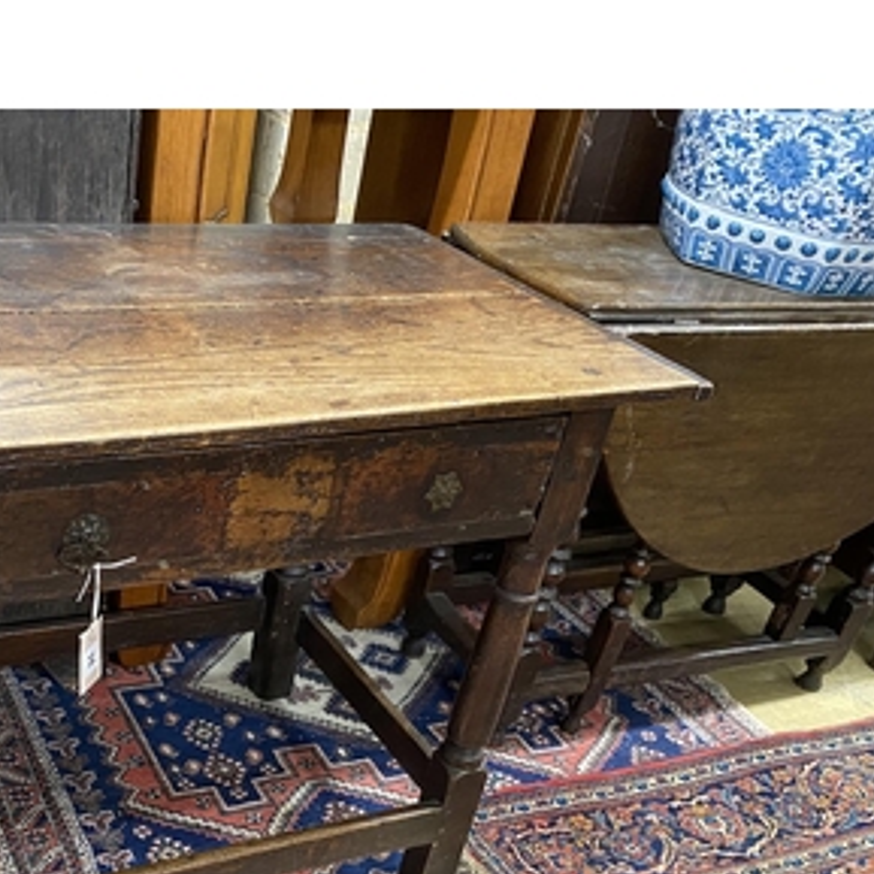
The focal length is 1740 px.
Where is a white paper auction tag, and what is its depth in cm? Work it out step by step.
Pixel: (95, 627)
Endpoints: (80, 694), (104, 564)
Span in pixels = √((104 - 80)² + (694 - 564)²) = 132 px
True span ≈ 11.3 cm
Depth = focal length × true span / span in pixels = 1740 × 11.3 / 132 = 149.0 cm
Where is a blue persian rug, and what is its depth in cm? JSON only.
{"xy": [252, 787], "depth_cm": 204.5}
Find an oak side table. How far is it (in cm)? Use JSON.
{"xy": [146, 476], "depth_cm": 139.7}
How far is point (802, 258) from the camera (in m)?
1.86
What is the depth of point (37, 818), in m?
1.95
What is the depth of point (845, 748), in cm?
229.1
